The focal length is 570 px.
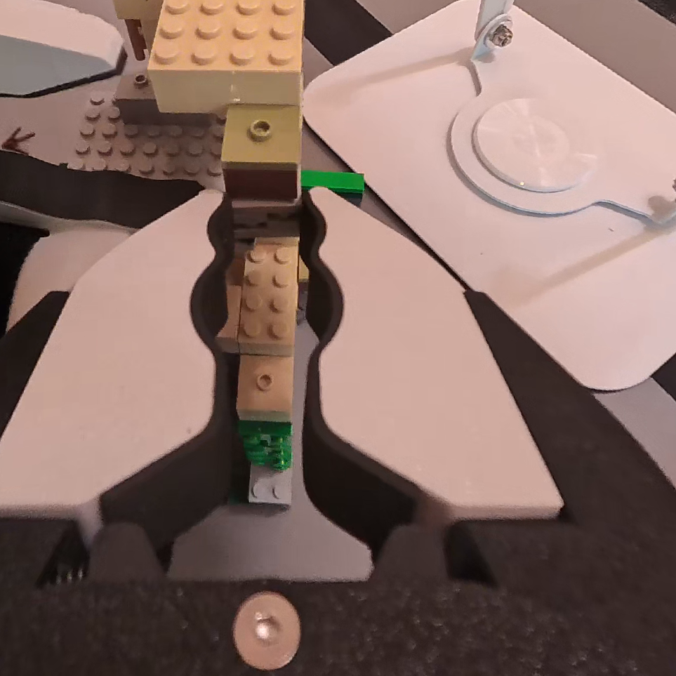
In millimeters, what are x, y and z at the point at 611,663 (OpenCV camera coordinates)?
(22, 26, 57)

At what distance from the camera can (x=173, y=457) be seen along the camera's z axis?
0.070 metres

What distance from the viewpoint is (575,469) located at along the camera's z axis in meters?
0.075

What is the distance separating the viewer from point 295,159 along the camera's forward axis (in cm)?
11.1

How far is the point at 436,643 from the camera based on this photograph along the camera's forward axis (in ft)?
0.184

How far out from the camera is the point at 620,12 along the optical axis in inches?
14.09

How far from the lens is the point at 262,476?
227mm

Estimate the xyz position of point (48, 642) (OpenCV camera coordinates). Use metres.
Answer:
(-0.026, 0.025, 0.052)

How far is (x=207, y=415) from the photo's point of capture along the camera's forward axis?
0.075 metres

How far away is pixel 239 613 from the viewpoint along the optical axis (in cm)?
5.6

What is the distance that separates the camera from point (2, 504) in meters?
0.064
